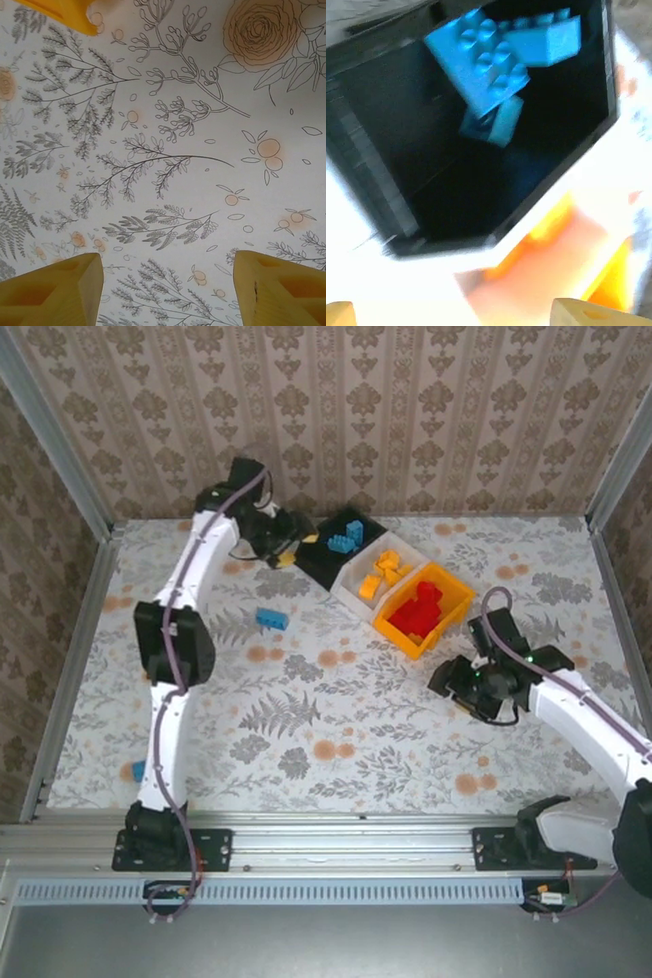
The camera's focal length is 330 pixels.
Determine, in the wrist camera frame, whether the TCP must shift up or down to point straight at the black bin at (368,149).
up

After a 20 centimetres push forward along its pointing axis, is the end effector still shy of the black bin at (368,149)? Reply YES or NO.
NO

Tell me the sideways offset of the black bin at (368,149) relative to the end effector. Measure in centimetres. Just the number. Use signs: + is right.
-4.0

